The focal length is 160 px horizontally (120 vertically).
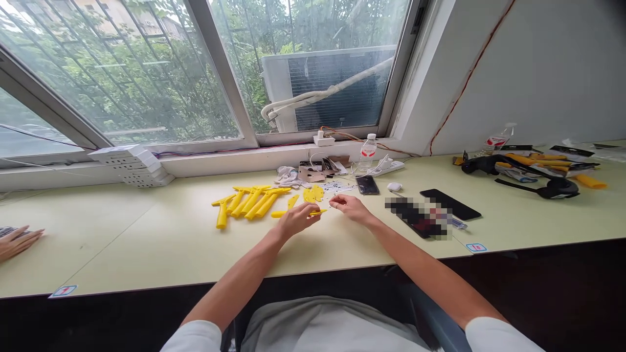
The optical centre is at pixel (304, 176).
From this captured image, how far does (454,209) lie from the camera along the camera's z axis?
51.3 centimetres

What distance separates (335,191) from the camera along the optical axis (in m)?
0.631

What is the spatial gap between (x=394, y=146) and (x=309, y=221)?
0.678 metres

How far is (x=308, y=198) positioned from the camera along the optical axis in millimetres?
589

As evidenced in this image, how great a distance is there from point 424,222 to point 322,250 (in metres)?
0.318

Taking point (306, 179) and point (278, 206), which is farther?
point (306, 179)

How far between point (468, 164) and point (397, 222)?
0.515m

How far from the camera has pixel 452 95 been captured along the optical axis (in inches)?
24.52

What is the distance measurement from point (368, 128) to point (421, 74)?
0.313 m

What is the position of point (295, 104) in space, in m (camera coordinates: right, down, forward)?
(-0.045, -0.486, 0.786)

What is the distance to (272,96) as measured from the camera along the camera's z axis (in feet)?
2.620

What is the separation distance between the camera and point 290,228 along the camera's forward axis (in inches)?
15.54

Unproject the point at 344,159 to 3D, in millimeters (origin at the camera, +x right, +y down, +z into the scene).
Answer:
(217, -128, 841)

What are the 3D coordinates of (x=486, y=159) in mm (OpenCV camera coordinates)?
(689, -88, 589)

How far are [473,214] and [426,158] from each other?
0.452 metres

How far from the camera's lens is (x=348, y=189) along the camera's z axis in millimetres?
636

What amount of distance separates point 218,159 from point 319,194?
0.566m

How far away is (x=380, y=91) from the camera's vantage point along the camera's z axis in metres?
0.691

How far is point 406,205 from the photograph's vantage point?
507mm
